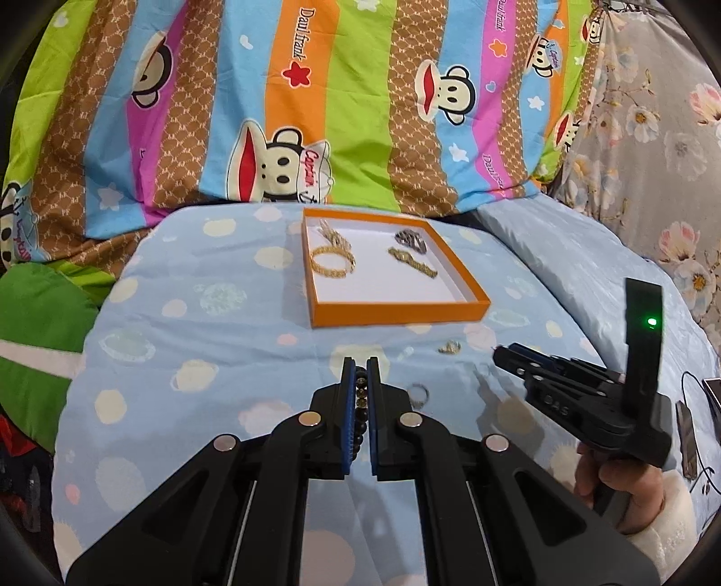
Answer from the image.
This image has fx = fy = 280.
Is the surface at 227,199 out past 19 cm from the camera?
yes
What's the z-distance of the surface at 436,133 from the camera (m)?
The surface at 436,133 sits about 0.598 m away.
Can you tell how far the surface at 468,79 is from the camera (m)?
That's 0.560 m.
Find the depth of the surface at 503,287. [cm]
I'd say 39.7 cm.
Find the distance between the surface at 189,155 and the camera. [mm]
424 mm or so.
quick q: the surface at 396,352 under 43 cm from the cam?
yes
